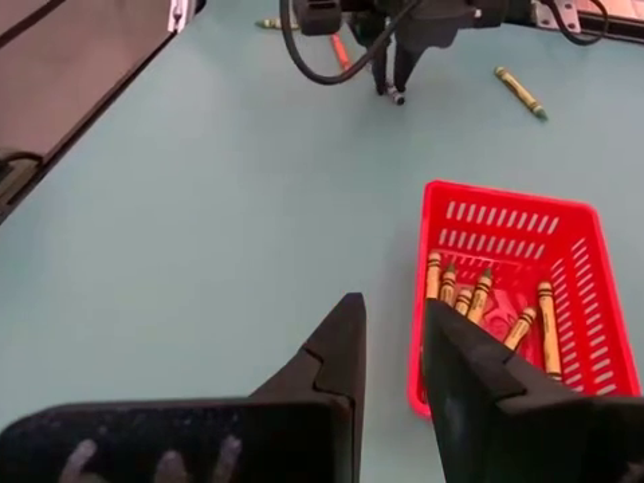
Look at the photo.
- the surface at column 81, row 200 compared to the surface at column 51, row 283, nearer: The surface at column 51, row 283.
- deeper of the surface at column 337, row 65 and the surface at column 328, row 387: The surface at column 337, row 65.
- depth order the surface at column 467, row 411 vs the surface at column 136, row 322 - farther: The surface at column 136, row 322.
- distance from the surface at column 337, row 65 to the surface at column 467, row 411: 458 mm.
- the surface at column 328, row 387 distance from the surface at column 38, row 63: 2717 mm.
- camera depth of the surface at column 38, row 63: 2230 mm.
